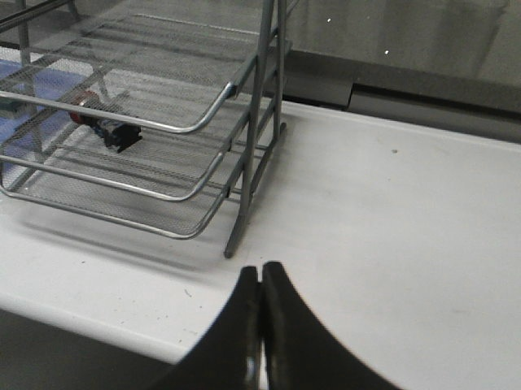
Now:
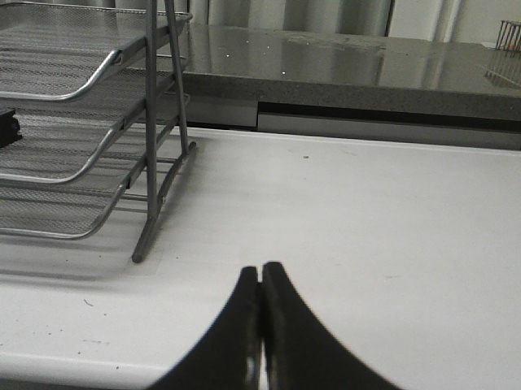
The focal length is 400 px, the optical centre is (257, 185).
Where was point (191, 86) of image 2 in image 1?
[289, 61]
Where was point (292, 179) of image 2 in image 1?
[377, 179]
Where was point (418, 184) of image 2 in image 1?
[511, 200]
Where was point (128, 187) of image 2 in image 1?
[227, 195]
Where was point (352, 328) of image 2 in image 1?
[414, 361]
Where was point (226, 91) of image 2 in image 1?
[322, 69]
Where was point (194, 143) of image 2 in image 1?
[284, 124]
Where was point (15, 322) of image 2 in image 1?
[132, 302]
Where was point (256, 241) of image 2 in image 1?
[334, 250]
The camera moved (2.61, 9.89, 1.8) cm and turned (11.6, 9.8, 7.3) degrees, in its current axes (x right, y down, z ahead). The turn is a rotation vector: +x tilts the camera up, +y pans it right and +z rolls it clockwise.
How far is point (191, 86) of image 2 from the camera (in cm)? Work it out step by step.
Same point in image 1: (289, 61)
Lens distortion: small
With the camera's turn undone = (289, 61) rotated by (-11.6, -9.8, -7.3) degrees = (210, 147)
Disparity in y = 147 - 86 = 61 px
Pixels from centre = 147 - 185 = -38 px
Depth = (focal length * move down - pixels from centre * move ahead) / disparity = (400 * 9.89 - (-38) * 1.8) / 61 = (3956 - (-68.4)) / 61 = 4024.4 / 61 = 66.0 cm
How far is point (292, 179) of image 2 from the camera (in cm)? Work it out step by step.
Same point in image 1: (377, 179)
Lens distortion: small
With the camera's turn undone = (377, 179) rotated by (-11.6, -9.8, -7.3) degrees = (310, 249)
Disparity in y = 249 - 179 = 70 px
Pixels from centre = 249 - 185 = 64 px
Depth = (focal length * move down - pixels from centre * move ahead) / disparity = (400 * 9.89 - 64 * 1.8) / 70 = (3956 - 115.2) / 70 = 3840.8 / 70 = 54.9 cm
